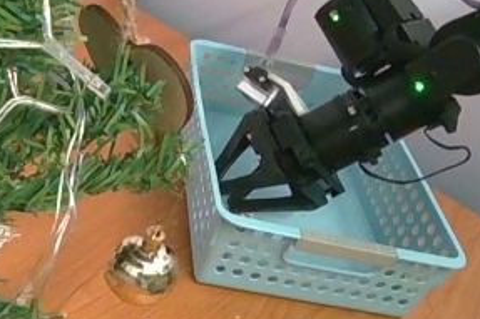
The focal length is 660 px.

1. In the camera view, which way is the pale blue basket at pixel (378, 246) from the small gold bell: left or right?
right
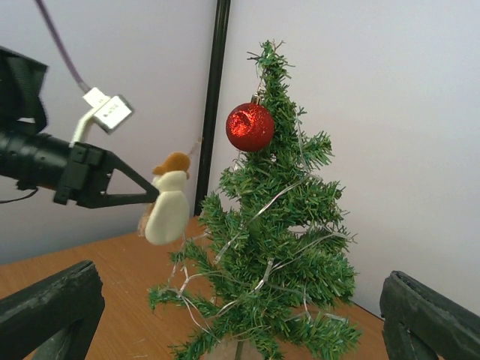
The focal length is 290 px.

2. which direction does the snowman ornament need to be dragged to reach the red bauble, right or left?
right
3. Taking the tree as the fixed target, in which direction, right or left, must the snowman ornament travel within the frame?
right
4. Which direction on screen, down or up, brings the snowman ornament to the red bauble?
up
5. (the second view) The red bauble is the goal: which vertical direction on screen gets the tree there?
up
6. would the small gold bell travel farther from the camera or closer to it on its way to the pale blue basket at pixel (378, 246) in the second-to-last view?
farther
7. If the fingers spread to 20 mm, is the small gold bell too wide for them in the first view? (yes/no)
yes
